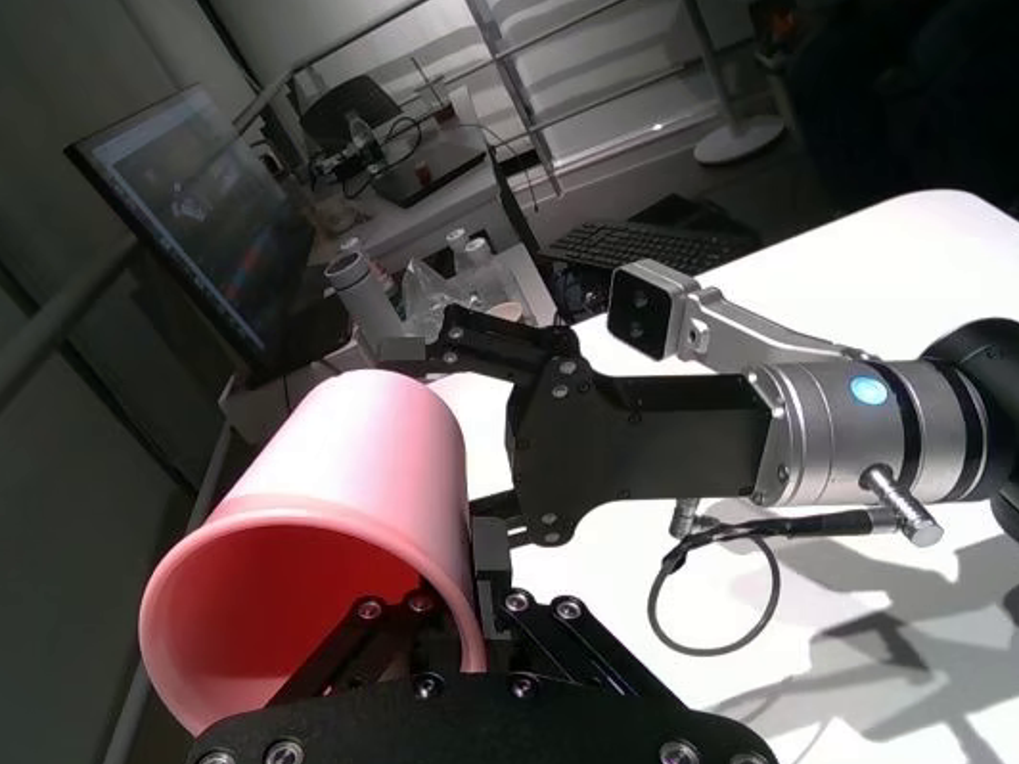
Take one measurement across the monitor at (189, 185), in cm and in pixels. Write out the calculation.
True span ≈ 37.3 cm
Endpoints: (131, 118), (294, 306)
Apparent span = √((294 - 131)² + (306 - 118)²) = 249 px
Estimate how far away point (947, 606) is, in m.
0.373
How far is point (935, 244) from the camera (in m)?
0.598
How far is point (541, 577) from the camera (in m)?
0.521
